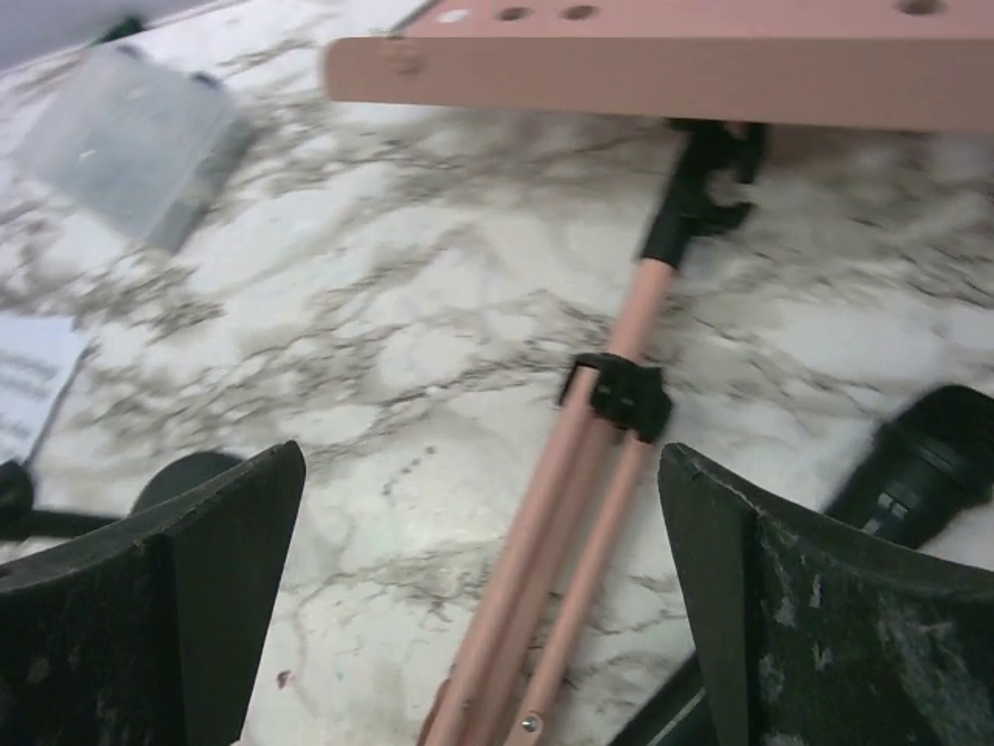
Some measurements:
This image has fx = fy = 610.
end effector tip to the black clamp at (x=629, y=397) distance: 5.8 in.
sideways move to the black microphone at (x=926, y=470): Right by 7.0 in.
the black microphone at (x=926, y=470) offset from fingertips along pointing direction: 1.8 in.
